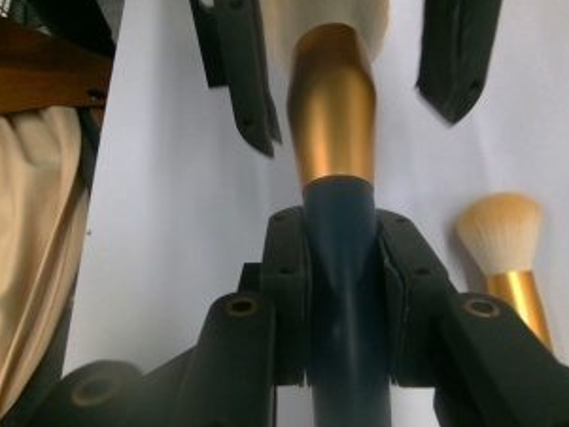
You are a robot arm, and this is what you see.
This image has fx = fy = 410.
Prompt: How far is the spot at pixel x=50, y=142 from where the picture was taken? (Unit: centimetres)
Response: It's roughly 30.0 centimetres from the lens.

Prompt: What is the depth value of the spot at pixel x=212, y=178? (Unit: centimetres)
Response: The depth is 19.4 centimetres.

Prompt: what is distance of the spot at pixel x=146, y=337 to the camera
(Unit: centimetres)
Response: That's 17.6 centimetres.

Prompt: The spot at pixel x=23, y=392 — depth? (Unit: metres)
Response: That's 0.244 metres.

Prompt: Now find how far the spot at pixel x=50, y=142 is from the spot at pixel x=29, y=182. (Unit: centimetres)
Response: Around 4.6 centimetres, point to point.

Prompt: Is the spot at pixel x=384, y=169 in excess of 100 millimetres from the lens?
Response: yes

